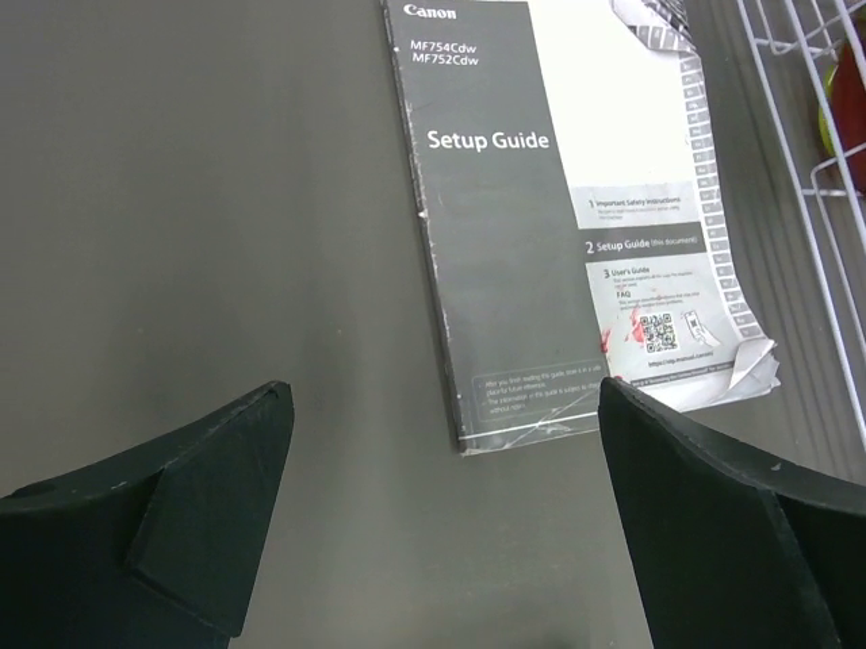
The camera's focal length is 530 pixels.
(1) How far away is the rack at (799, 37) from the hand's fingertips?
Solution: 15.8 in
